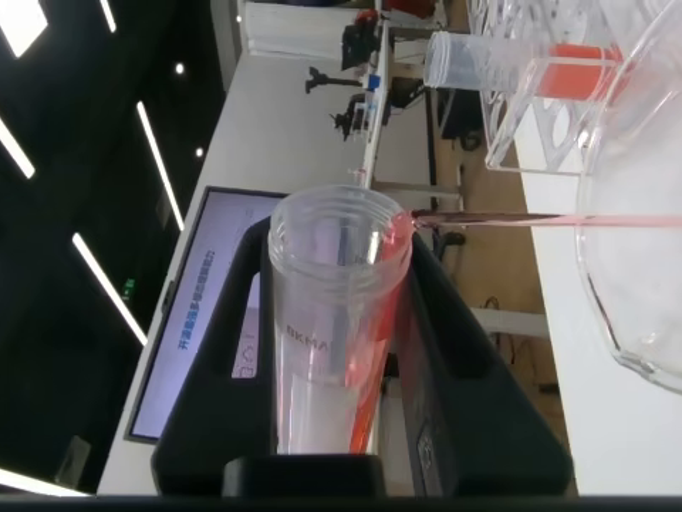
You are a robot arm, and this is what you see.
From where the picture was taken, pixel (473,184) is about 3.09 metres away.
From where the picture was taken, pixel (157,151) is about 5.20 metres away.
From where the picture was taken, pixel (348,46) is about 2.95 metres away.
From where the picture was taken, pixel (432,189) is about 3.25 metres away.
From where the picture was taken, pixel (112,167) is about 4.56 metres away.
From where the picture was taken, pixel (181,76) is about 5.59 metres away.
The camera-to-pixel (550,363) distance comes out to 1.85 metres.
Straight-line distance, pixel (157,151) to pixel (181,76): 1.12 metres.
